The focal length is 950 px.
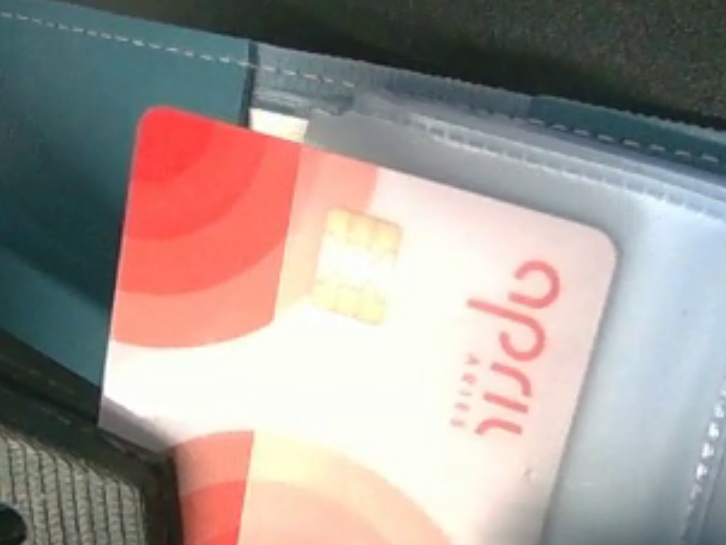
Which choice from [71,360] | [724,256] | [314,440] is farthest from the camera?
[71,360]

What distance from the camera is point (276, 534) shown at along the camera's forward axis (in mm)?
109

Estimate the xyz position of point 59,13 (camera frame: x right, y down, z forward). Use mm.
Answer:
(-42, -36, 143)

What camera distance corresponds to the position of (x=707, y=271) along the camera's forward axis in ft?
0.257

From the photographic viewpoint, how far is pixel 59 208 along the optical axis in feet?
0.480

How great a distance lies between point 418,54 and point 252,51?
0.022 metres

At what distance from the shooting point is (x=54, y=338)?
14.9 cm

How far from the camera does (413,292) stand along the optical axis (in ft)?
0.316

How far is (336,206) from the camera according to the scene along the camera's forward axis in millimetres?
101

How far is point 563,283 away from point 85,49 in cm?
8.5

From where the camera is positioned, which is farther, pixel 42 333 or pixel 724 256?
pixel 42 333

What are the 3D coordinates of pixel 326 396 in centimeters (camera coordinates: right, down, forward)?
(-0.4, 1.4, 10.3)

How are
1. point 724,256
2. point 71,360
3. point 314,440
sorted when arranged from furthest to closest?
1. point 71,360
2. point 314,440
3. point 724,256

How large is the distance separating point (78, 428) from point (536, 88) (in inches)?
2.60

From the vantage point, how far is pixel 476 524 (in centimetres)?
9.5

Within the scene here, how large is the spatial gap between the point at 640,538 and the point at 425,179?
40 millimetres

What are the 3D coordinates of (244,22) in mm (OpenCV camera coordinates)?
(-17, -36, 144)

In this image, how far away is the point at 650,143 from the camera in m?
0.094

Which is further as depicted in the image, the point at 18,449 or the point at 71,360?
the point at 71,360

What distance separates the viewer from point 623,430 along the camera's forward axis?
0.277 feet

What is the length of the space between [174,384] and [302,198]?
0.094 ft

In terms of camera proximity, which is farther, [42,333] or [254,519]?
[42,333]
